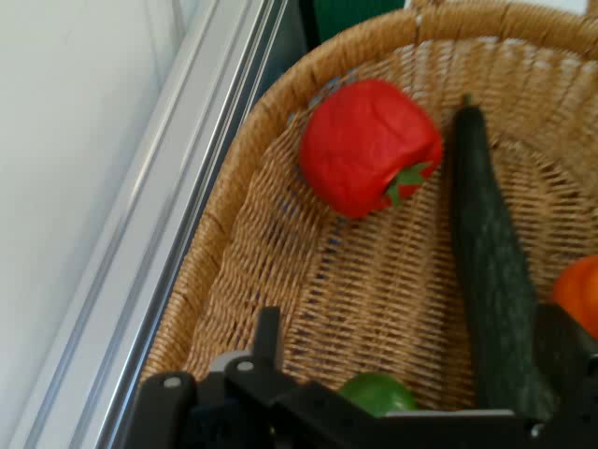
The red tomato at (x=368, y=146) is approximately 0.072m in width.
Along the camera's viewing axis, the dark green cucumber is 0.279m out.
